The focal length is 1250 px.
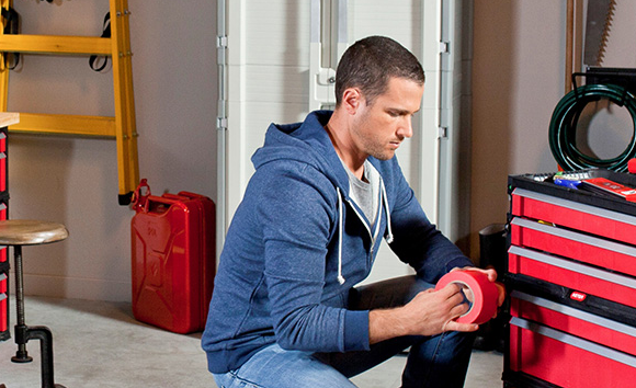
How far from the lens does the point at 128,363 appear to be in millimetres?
4521

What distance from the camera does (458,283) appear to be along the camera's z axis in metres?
2.87

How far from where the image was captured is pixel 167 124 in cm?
530

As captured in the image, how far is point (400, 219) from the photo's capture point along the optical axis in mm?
3309

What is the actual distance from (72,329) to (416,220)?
2.12m

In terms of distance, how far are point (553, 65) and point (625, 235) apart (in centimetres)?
229

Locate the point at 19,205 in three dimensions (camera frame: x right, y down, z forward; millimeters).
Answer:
(-1295, 52, 5542)

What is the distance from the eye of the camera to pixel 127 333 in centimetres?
493

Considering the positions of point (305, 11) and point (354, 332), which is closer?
point (354, 332)

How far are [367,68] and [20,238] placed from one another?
5.08 feet

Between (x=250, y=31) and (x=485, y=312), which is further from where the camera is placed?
(x=250, y=31)

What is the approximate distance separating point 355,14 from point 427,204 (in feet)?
2.42

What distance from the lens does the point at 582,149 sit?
4.85 m

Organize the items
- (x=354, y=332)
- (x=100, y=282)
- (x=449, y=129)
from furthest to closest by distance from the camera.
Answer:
(x=100, y=282) → (x=449, y=129) → (x=354, y=332)

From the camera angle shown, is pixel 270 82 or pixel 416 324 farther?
pixel 270 82

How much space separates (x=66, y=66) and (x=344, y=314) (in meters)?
2.90

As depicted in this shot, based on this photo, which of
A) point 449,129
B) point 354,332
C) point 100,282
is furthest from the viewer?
point 100,282

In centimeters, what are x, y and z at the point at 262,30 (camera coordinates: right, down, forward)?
(-20, -61, 471)

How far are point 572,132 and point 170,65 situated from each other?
5.52ft

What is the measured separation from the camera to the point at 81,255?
551cm

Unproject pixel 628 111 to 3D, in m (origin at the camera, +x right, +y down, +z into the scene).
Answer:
(1.18, -0.32, 4.69)

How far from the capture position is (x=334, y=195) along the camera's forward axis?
2943mm

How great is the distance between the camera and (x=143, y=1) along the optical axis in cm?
525
